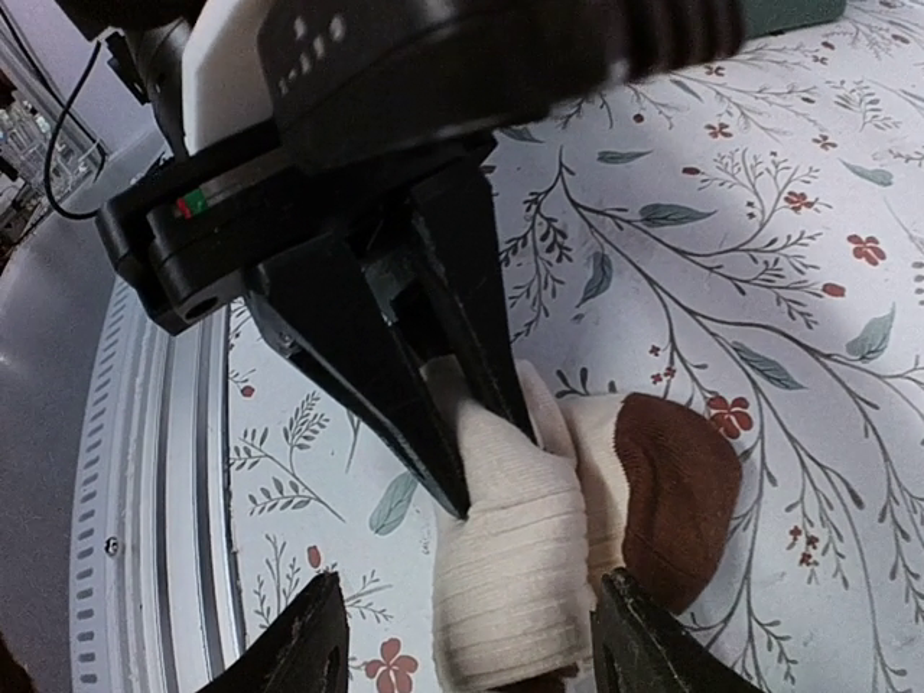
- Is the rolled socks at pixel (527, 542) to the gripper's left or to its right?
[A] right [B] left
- [A] right
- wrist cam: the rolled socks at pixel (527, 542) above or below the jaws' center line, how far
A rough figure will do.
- 6 mm up
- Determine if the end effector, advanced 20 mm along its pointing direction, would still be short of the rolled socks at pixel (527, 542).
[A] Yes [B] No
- [B] No
